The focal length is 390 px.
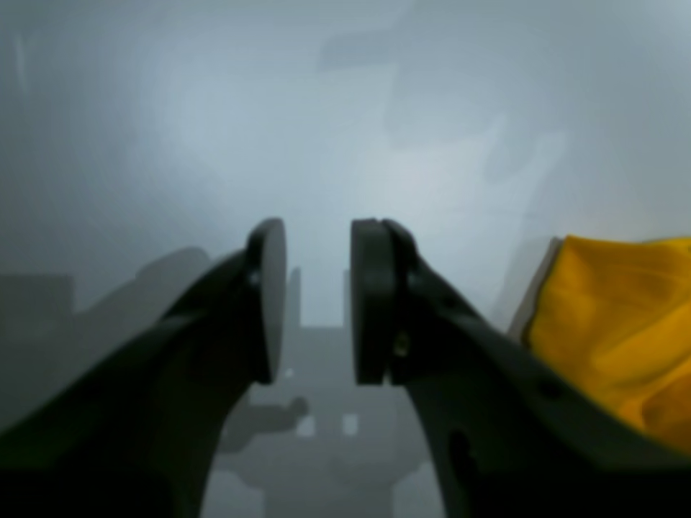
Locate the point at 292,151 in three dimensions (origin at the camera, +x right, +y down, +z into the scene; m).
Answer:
(-0.025, -0.050, 0.181)

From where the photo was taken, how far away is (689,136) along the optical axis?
0.213 meters

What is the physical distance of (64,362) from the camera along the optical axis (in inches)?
6.73

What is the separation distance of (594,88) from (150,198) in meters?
0.224

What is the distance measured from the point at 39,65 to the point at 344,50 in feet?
0.437

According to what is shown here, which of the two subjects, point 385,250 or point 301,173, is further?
point 301,173

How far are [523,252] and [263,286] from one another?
0.155 m

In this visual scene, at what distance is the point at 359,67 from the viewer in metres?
0.183

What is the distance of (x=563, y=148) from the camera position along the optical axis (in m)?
0.202

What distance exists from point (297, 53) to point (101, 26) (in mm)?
86

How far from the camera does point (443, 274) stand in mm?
197

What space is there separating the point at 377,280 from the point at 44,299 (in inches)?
6.41

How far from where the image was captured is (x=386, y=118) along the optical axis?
0.187 m

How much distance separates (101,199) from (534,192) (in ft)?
0.677

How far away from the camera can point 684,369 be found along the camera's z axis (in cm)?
21.1

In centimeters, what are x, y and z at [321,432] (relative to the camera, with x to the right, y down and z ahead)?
(-1.2, 8.6, 19.2)

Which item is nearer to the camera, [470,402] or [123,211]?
[470,402]

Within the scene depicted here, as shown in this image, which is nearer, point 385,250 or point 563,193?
point 385,250

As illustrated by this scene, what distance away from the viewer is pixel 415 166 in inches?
7.50

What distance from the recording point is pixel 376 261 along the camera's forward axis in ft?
0.300

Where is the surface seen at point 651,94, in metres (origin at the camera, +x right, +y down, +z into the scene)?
(0.158, -0.085, 0.208)
